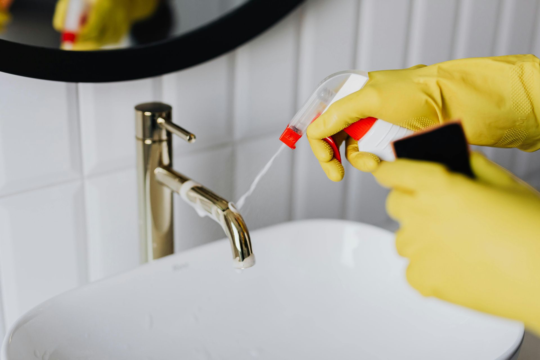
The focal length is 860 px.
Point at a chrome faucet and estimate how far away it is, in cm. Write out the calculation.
Location: (179, 183)
Endpoints: (135, 107), (238, 267)
Size in pixels = √((238 - 135)² + (267 - 107)²) = 190 px
True size ≈ 23.9 cm
Depth = focal length × true size / size in pixels = 860 × 23.9 / 190 = 108.2 cm
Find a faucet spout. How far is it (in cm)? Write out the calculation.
Location: (212, 211)
Endpoints: (160, 166), (254, 256)
Size in pixels = √((254 - 160)² + (256 - 166)²) = 130 px
True size ≈ 15.5 cm
Depth = focal length × true size / size in pixels = 860 × 15.5 / 130 = 102.5 cm
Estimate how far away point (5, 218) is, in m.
1.08
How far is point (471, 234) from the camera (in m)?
0.84
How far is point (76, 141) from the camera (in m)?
1.12
